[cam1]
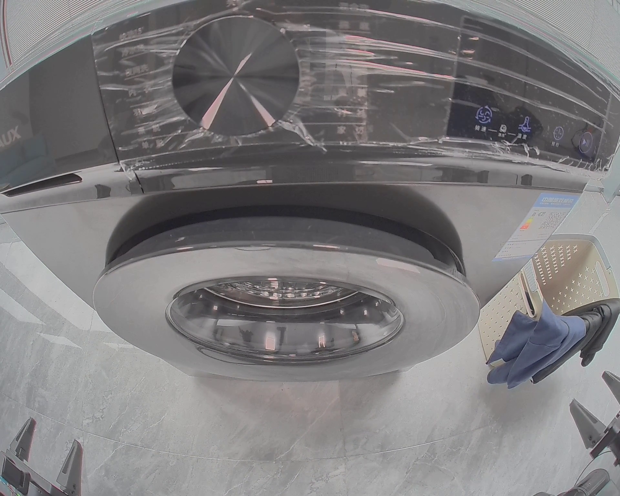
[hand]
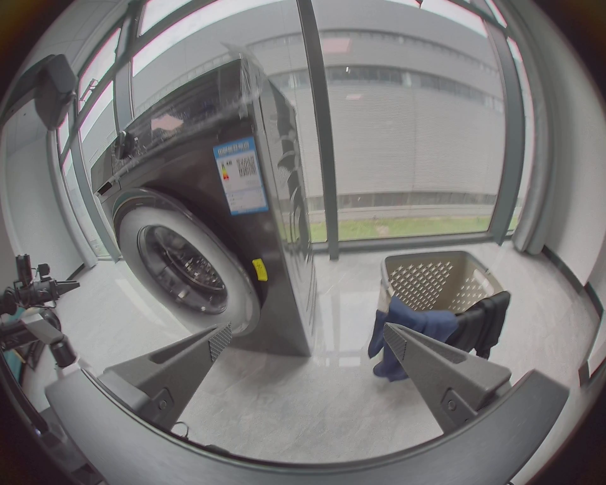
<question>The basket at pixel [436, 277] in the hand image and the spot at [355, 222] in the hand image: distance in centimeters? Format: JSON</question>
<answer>{"estimate_cm": 65.7}</answer>
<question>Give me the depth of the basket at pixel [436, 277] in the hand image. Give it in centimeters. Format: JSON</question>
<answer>{"estimate_cm": 51.2}</answer>
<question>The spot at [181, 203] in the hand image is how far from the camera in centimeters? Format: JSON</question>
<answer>{"estimate_cm": 22.4}</answer>
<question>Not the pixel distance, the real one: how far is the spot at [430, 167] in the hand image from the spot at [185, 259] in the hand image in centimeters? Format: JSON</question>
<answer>{"estimate_cm": 136.0}</answer>
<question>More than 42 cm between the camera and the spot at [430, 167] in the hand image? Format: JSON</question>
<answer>{"estimate": true}</answer>
